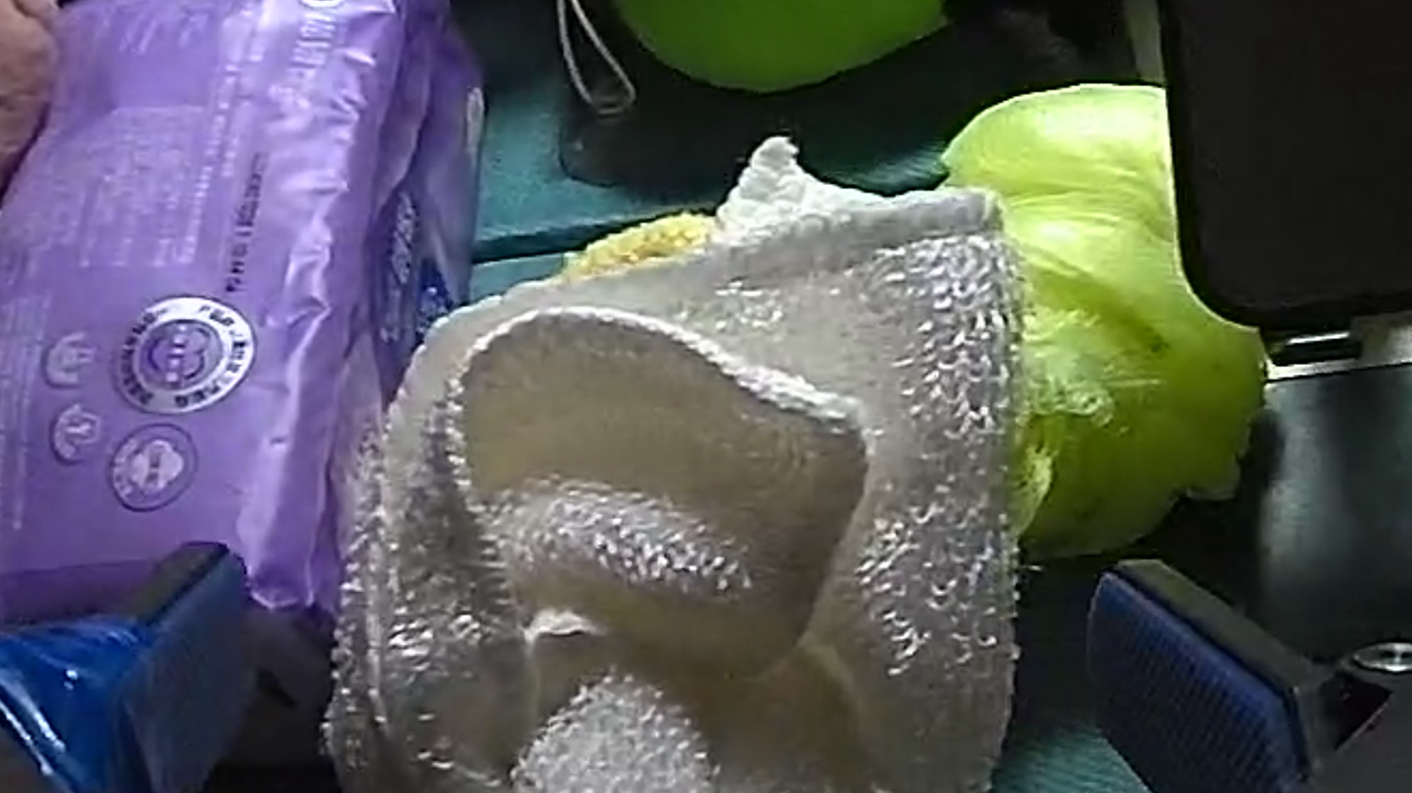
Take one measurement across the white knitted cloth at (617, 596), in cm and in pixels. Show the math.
True span ≈ 8.6 cm
Edges: (341, 612), (1017, 573)
Span in the image = sqrt((1017 - 341)^2 + (612 - 573)^2) = 677 px
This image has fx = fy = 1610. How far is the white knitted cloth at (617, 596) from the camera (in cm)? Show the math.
Distance = focal length * true span / span in the image = 1610 * 8.6 / 677 = 20.5 cm
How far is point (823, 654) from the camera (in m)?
0.19
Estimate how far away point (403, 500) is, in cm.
19.9
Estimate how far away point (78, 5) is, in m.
0.32
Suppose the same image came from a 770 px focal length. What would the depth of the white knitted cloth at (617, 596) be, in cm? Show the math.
Distance = focal length * true span / span in the image = 770 * 8.6 / 677 = 9.8 cm
